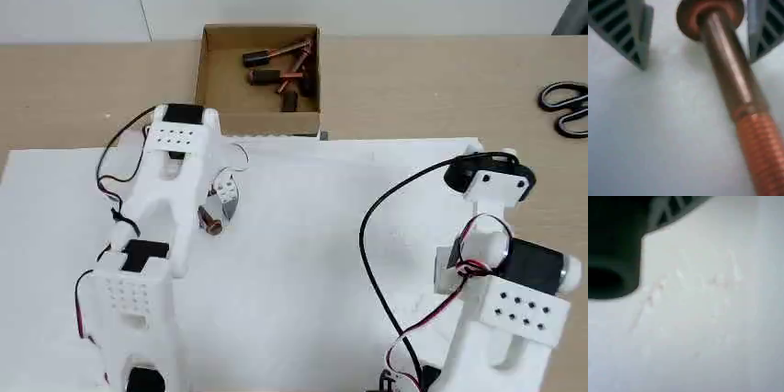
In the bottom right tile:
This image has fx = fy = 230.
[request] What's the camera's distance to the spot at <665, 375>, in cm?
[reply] 24.3 cm
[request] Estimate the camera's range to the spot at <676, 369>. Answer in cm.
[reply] 24.1 cm
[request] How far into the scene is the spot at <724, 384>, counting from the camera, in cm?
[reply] 24.6 cm
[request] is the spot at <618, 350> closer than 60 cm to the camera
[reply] yes
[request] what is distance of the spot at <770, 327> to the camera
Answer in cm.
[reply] 23.1 cm
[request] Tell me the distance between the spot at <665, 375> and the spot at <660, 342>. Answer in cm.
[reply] 3.8 cm
